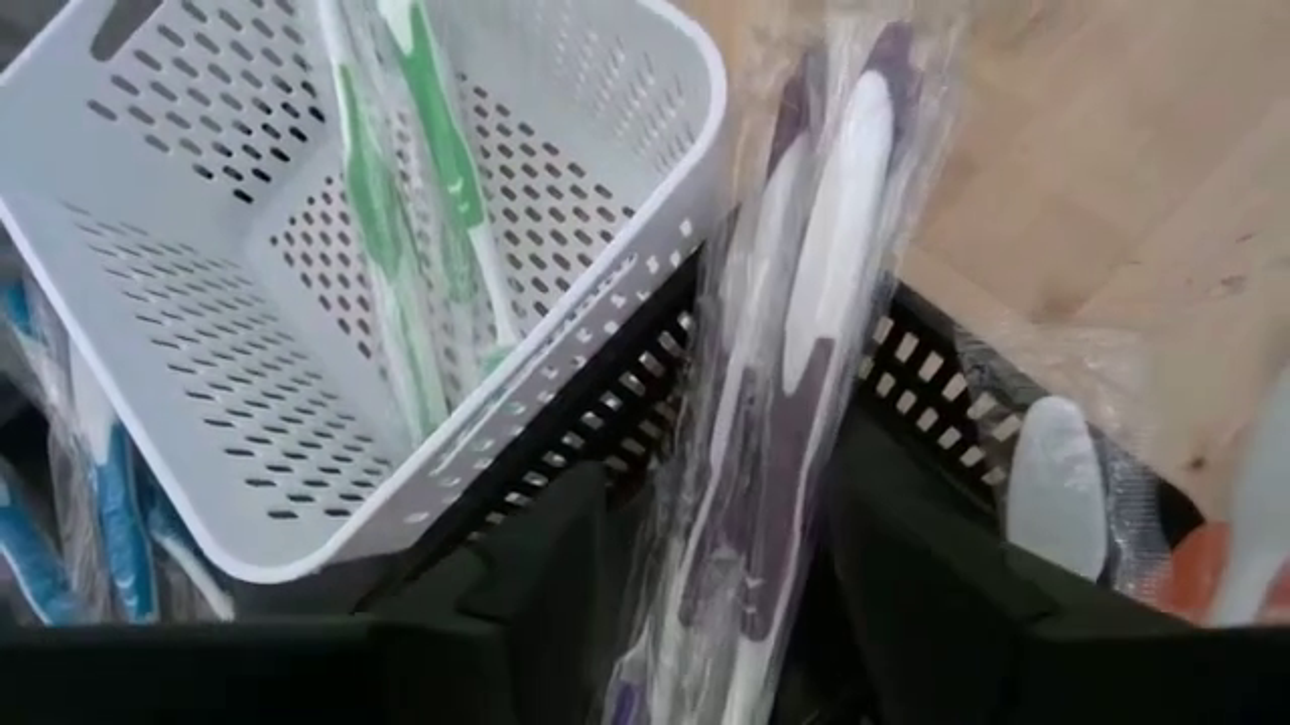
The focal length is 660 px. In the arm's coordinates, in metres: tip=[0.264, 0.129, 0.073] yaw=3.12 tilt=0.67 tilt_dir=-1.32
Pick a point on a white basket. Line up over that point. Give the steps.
White basket: pixel (222, 345)
Spot straight below the gripper: (724, 494)
Offset right in the picture ≈ -0.154 m
Offset up in the picture ≈ 0.051 m
Picture right, in the arm's axes = (cos(yaw), sin(yaw)) = (cos(3.12), sin(3.12)) = (-1.000, 0.022)
Picture up, in the arm's axes = (-sin(yaw), cos(yaw)) = (-0.022, -1.000)
Move = offset right * picture right + offset up * picture up = -0.154 * (-1.000, 0.022) + 0.051 * (-0.022, -1.000) = (0.153, -0.054) m
Goal = tip + move = (0.264, 0.129) + (0.153, -0.054) = (0.417, 0.075) m
Length of the move = sqrt(0.153^2 + (-0.054)^2) = 0.162 m
Lined up before moving (within 0.02 m)? 0.162 >= 0.02, so no
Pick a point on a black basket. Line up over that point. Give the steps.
Black basket: pixel (932, 383)
Spot straight below the gripper: (724, 494)
Offset right in the picture ≈ 0.046 m
Offset up in the picture ≈ 0.027 m
Picture right, in the arm's axes = (cos(yaw), sin(yaw)) = (cos(3.12), sin(3.12)) = (-1.000, 0.022)
Picture up, in the arm's axes = (-sin(yaw), cos(yaw)) = (-0.022, -1.000)
Move = offset right * picture right + offset up * picture up = 0.046 * (-1.000, 0.022) + 0.027 * (-0.022, -1.000) = (-0.047, -0.026) m
Goal = tip + move = (0.264, 0.129) + (-0.047, -0.026) = (0.217, 0.103) m
Length of the move = sqrt((-0.047)^2 + (-0.026)^2) = 0.054 m
Lined up before moving (within 0.02 m)? 0.054 >= 0.02, so no
